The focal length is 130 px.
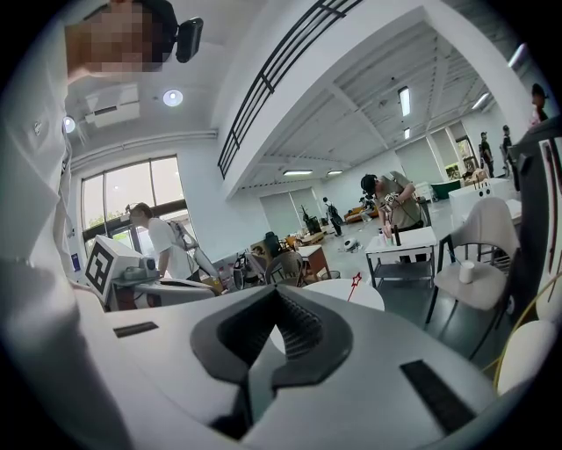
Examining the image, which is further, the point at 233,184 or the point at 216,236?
the point at 216,236

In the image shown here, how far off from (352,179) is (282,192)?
3419 millimetres

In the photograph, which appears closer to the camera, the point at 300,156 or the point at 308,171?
the point at 300,156

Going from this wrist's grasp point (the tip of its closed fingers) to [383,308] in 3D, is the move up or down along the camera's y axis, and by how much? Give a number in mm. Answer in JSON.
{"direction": "down", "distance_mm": 272}

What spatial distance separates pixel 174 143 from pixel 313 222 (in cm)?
594.2

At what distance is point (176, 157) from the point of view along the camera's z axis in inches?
138.00

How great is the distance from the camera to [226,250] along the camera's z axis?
401.2 centimetres

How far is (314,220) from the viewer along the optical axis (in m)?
5.419

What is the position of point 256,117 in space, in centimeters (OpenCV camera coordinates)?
(-40.7, -182.7, 193.1)

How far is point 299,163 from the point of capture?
3929mm

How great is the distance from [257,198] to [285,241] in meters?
1.933

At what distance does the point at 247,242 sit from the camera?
4.425 metres

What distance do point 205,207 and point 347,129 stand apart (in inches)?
179.47

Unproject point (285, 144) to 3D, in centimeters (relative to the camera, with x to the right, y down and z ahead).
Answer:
(12.5, -175.9, 273.9)

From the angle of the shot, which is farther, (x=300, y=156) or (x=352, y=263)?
(x=300, y=156)

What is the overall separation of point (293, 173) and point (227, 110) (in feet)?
8.718

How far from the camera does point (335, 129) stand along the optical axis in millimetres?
2562

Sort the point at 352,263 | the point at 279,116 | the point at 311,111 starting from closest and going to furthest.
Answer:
1. the point at 279,116
2. the point at 311,111
3. the point at 352,263

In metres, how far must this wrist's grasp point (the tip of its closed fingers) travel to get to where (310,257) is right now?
2.055

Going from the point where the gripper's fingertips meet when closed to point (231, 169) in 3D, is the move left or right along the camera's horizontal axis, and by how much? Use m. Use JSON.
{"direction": "left", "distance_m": 1.270}

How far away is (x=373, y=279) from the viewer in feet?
4.258

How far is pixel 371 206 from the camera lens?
5459 millimetres

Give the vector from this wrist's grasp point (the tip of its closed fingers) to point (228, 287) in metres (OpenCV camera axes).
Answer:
(-1.360, 1.683, 3.075)

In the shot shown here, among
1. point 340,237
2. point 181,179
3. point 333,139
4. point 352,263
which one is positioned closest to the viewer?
point 352,263

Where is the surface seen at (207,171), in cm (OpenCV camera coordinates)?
(-244.5, -170.7, 398.4)

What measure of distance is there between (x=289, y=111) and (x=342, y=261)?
3137 millimetres

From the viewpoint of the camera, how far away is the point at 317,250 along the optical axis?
215.9cm
